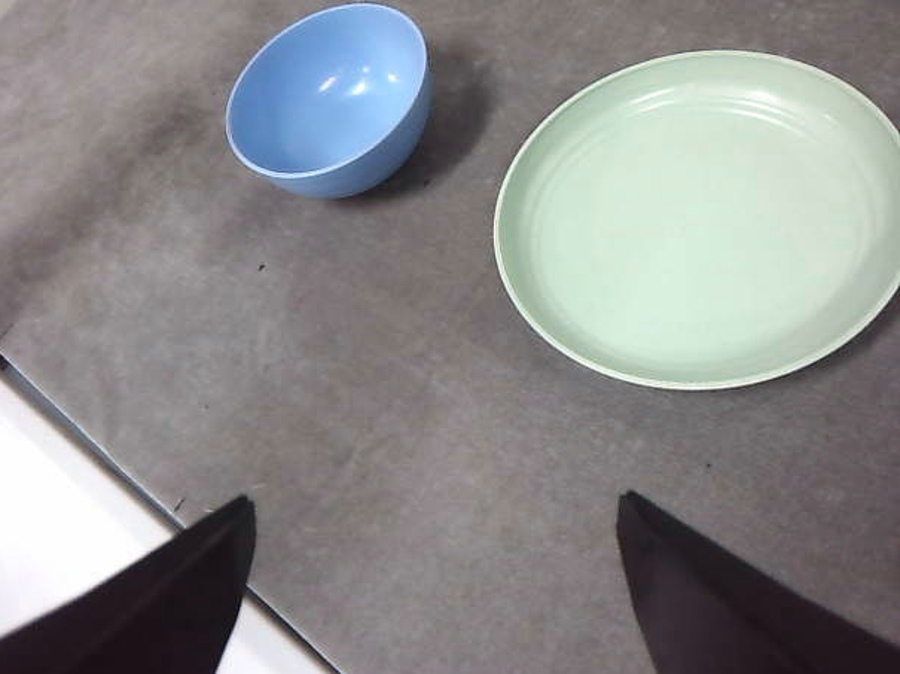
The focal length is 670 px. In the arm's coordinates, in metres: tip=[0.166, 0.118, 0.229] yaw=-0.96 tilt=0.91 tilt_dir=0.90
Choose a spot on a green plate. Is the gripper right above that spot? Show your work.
Green plate: at (696, 223)
Where the gripper would land: (595, 633)
Error right in the image ≈ 0.075 m
Error up in the image ≈ 0.200 m
Image right, in the arm's axes = (cos(yaw), sin(yaw)) = (cos(-0.96), sin(-0.96)) = (0.574, -0.819)
Image up, in the arm's axes = (-sin(yaw), cos(yaw)) = (0.819, 0.574)
Move = error right × image right + error up × image up = 0.075 × (0.574, -0.819) + 0.200 × (0.819, 0.574) = (0.207, 0.053) m
Goal = tip + move = (0.166, 0.118) + (0.207, 0.053) = (0.373, 0.171) m
Distance to move = √(0.207² + 0.053²) = 0.214 m
Lined up (within 0.02 m)? 0.214 ≥ 0.02, so no
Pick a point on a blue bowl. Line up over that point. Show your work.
Blue bowl: at (329, 104)
Where the gripper would land: (595, 633)
Error right in the image ≈ -0.142 m
Error up in the image ≈ 0.341 m
Image right, in the arm's axes = (cos(yaw), sin(yaw)) = (cos(-0.96), sin(-0.96)) = (0.574, -0.819)
Image up, in the arm's axes = (-sin(yaw), cos(yaw)) = (0.819, 0.574)
Move = error right × image right + error up × image up = -0.142 × (0.574, -0.819) + 0.341 × (0.819, 0.574) = (0.198, 0.312) m
Goal = tip + move = (0.166, 0.118) + (0.198, 0.312) = (0.364, 0.430) m
Distance to move = √(0.198² + 0.312²) = 0.370 m
Lined up before the move (within 0.02 m)? 0.370 ≥ 0.02, so no
